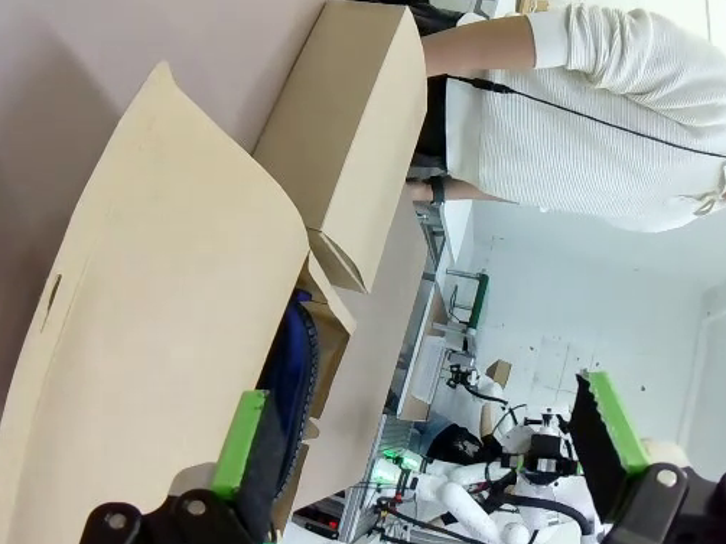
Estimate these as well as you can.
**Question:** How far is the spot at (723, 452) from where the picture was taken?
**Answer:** approx. 2548 mm

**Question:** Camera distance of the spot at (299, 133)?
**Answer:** approx. 426 mm

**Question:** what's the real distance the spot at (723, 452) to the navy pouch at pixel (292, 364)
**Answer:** approx. 3281 mm

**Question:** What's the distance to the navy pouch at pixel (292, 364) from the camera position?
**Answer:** approx. 416 mm

